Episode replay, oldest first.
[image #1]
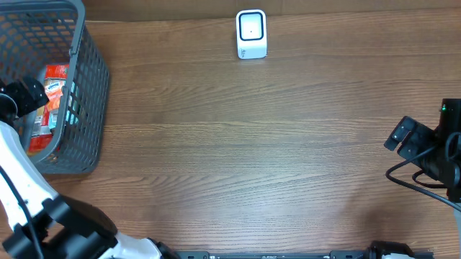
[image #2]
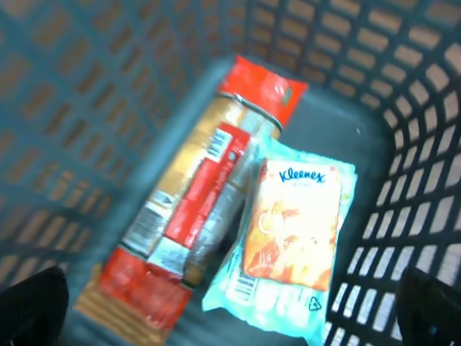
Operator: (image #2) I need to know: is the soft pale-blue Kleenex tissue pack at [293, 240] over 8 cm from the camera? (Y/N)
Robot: Y
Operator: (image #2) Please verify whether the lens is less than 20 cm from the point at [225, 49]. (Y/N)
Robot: N
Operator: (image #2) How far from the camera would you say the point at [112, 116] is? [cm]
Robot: ~24.9 cm
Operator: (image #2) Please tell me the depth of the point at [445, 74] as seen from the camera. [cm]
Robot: ~24.9 cm
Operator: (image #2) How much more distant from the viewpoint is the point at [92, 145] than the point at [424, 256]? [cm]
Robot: ~4.4 cm
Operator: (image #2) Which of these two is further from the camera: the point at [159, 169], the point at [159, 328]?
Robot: The point at [159, 169]
